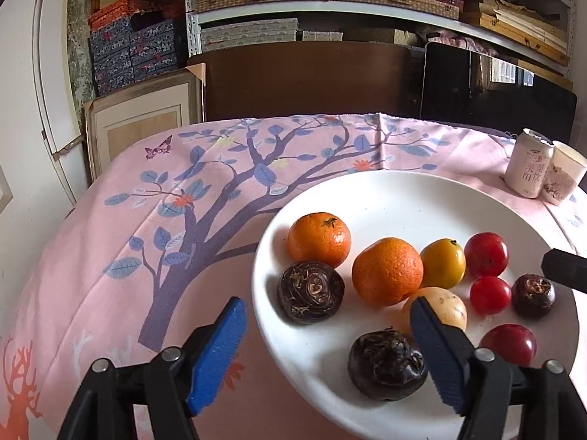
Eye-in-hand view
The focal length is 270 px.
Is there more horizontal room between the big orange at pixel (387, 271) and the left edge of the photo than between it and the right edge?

yes

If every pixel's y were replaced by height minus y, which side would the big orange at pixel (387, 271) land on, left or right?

right

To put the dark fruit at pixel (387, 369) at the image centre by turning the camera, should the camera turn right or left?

right

